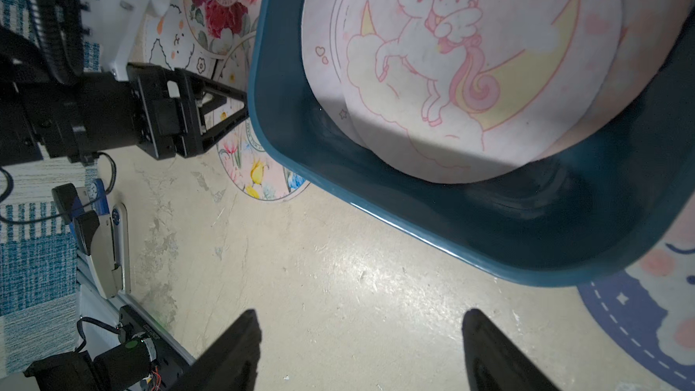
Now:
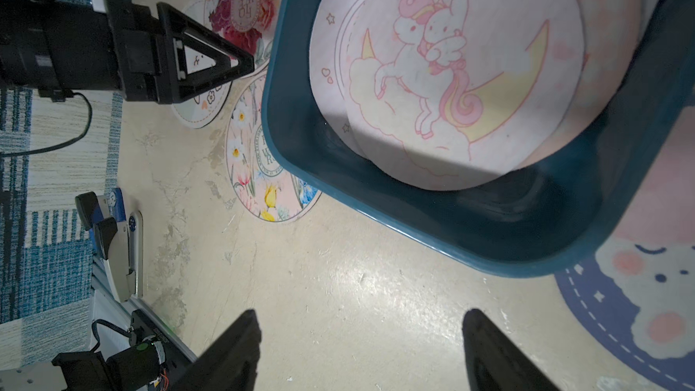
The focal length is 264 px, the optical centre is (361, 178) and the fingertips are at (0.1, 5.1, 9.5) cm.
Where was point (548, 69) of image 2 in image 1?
[578, 45]
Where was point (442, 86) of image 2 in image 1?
[453, 66]
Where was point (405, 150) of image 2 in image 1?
[410, 139]
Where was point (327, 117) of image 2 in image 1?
[322, 102]
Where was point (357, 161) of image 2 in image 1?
[356, 151]
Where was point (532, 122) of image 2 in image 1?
[556, 107]
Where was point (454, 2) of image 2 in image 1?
out of view
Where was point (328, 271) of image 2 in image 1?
[325, 268]
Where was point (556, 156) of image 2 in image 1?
[582, 146]
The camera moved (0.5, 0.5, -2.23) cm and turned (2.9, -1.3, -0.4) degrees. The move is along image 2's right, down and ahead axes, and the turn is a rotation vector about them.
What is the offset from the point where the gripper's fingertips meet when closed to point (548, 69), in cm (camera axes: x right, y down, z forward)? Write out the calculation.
In image 1: (578, 45)
Lens distortion: small
With the camera's turn undone = (578, 45) rotated by (-2.9, 1.3, 0.4) degrees = (584, 61)
Disparity in x = 584 - 548 = 36 px
Pixels from centre = 584 - 361 = 223 px
Depth = (focal length * move right - pixels from centre * move ahead) / disparity = (264 * 0.5 - 223 * (-2.23)) / 36 = (132 - (-497.29)) / 36 = 629.29 / 36 = 17.5 cm
Right of the camera: about 12.4 cm
Down from the camera: about -6.8 cm
Offset = (right, down, depth) - fingertips = (12.4, -6.8, 17.5) - (0.1, 5.1, 9.5) = (12.3, -11.9, 8.0) cm
Is that point where the fingertips would close? no
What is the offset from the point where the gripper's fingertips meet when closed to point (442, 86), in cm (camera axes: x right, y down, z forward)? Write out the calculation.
In image 1: (453, 66)
Lens distortion: small
With the camera's turn undone = (453, 66) rotated by (-2.9, 1.3, 0.4) degrees = (459, 81)
Disparity in x = 459 - 442 = 17 px
Pixels from centre = 459 - 361 = 98 px
Depth = (focal length * move right - pixels from centre * move ahead) / disparity = (264 * 0.5 - 98 * (-2.23)) / 17 = (132 - (-218.54)) / 17 = 350.54 / 17 = 20.6 cm
Right of the camera: about 6.3 cm
Down from the camera: about -6.7 cm
Offset = (right, down, depth) - fingertips = (6.3, -6.7, 20.6) - (0.1, 5.1, 9.5) = (6.2, -11.8, 11.1) cm
Is that point where the fingertips would close? no
